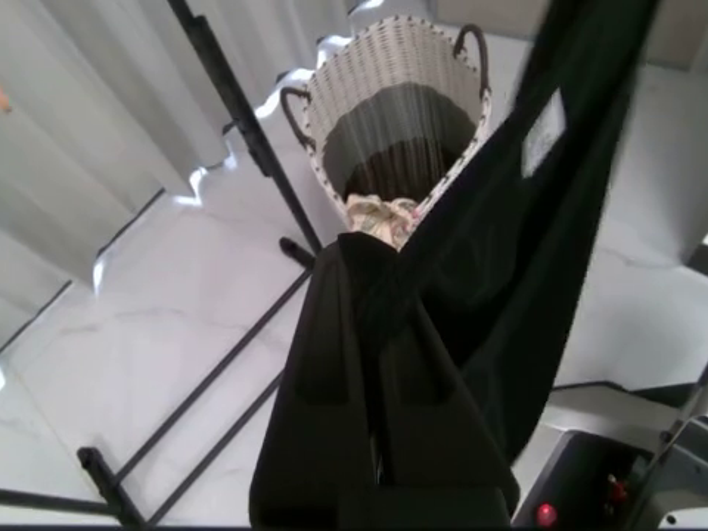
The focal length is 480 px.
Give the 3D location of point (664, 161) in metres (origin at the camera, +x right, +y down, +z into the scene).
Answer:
(0.743, -0.250, 1.217)

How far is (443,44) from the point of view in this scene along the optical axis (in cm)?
92.8

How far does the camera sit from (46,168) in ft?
3.942

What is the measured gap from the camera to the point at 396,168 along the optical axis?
49.23 inches

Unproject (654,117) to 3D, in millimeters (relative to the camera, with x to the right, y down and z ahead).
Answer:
(760, -378, 1287)

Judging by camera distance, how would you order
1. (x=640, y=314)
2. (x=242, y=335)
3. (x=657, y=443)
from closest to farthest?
(x=657, y=443) → (x=640, y=314) → (x=242, y=335)

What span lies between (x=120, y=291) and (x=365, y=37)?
968 millimetres

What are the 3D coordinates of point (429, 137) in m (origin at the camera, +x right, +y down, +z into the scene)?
(0.182, -0.310, 1.189)

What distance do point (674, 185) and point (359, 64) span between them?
2.584 ft

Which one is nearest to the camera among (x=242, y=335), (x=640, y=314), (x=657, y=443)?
(x=657, y=443)

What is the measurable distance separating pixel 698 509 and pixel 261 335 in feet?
3.023

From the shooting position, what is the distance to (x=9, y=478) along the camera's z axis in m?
1.127

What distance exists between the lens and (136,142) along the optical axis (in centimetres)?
131.4

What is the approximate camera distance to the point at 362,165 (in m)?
1.200

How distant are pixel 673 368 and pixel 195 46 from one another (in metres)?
1.036

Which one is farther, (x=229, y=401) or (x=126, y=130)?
(x=126, y=130)

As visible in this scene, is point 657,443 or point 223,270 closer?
point 657,443

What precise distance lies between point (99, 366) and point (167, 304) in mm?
243

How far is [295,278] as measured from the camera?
1.264m

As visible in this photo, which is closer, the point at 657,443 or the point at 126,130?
the point at 657,443

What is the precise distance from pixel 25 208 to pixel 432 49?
1083 mm

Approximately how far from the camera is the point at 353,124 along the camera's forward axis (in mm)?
1114

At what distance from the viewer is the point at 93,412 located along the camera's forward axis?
1.177 metres
